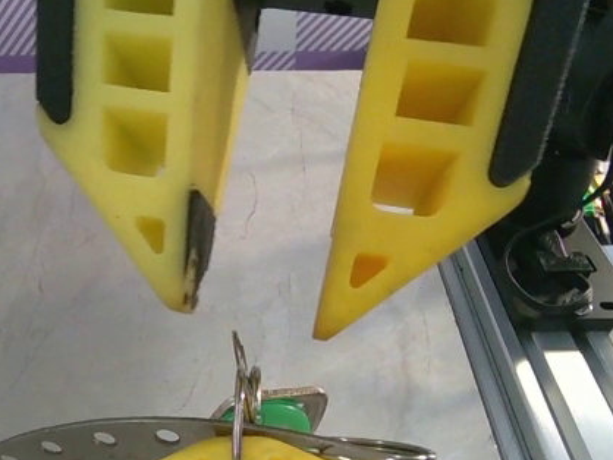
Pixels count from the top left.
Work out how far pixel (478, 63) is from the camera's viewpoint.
Measured from the camera, pixel (478, 63) is 8.1 centimetres away.

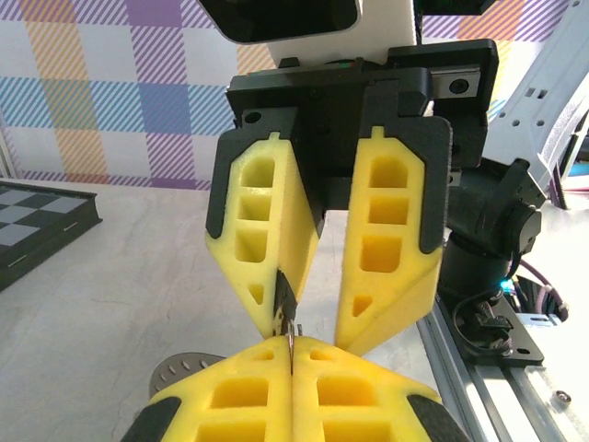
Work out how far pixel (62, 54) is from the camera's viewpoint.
Measured from the camera, pixel (62, 54) is 61.7 centimetres away.

